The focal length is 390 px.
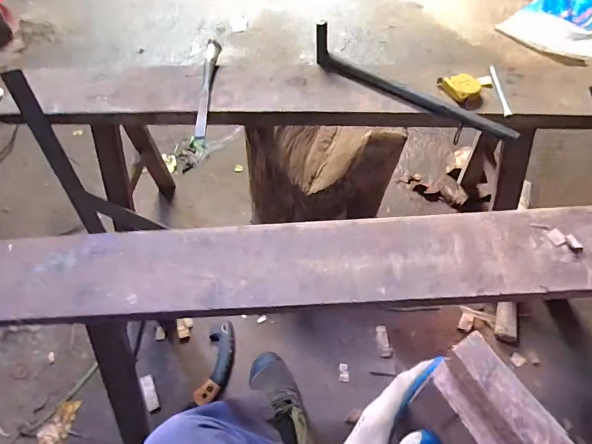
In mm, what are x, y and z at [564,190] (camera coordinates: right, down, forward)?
(767, -89, 1122)

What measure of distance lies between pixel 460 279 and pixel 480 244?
6.5 cm

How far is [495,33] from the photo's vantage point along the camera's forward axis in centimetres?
164.4

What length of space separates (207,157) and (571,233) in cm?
106.4

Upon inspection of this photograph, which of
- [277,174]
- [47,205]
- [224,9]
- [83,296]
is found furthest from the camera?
[224,9]

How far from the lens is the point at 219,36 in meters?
1.790

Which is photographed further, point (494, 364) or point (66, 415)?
point (66, 415)

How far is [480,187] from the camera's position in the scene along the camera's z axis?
1.158m

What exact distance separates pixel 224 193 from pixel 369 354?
0.669m

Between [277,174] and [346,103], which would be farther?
[277,174]

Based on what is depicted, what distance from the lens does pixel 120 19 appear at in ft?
5.823

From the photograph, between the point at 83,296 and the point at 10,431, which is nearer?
the point at 83,296

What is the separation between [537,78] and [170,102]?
0.706 m

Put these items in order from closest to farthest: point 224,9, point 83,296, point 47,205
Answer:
1. point 83,296
2. point 47,205
3. point 224,9

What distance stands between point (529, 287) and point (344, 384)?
513 millimetres

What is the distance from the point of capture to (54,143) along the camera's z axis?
2.603 ft

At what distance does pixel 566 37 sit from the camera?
1.526m

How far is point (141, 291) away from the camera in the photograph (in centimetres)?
53.1

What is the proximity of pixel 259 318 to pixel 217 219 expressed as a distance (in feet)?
1.234

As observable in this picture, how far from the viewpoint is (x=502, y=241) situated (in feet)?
1.804

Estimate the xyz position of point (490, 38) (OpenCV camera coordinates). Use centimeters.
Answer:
(80.9, -76.3, 163.6)

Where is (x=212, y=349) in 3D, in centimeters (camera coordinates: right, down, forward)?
(-20.7, 31.4, 97.1)

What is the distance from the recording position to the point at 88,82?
77.3 centimetres
